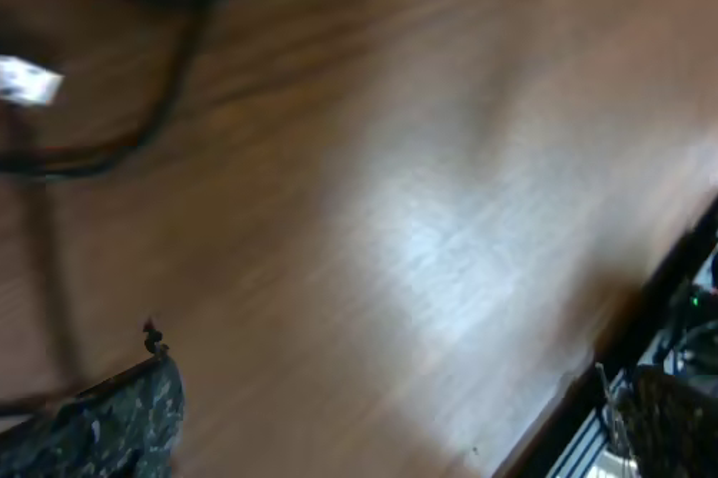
Question: The gripper must shift which way to line up with the small white tag seen at column 26, row 83, left or right?
Answer: Left.

Question: Distance the end effector must still advance to draw even with the small white tag seen at column 26, row 83?
Answer: The small white tag seen at column 26, row 83 is 7 centimeters ahead.

Question: Where is the small white tag seen at column 26, row 83 vertically relative to where my hand is pointing, in the wrist camera image?
Answer: Shift 5 centimeters up to line up.

